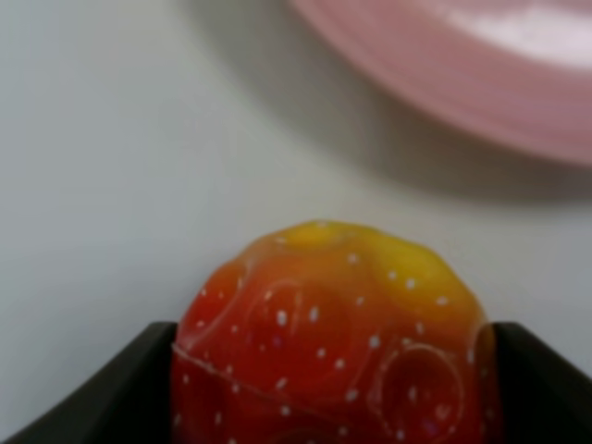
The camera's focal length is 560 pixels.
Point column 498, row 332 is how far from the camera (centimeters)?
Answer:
11.8
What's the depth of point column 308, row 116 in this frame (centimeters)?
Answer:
16.0
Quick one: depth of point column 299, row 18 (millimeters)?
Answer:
155
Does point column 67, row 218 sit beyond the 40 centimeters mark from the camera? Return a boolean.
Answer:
false
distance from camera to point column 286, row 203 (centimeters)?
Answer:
16.1
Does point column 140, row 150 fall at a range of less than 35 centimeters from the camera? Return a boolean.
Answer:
true
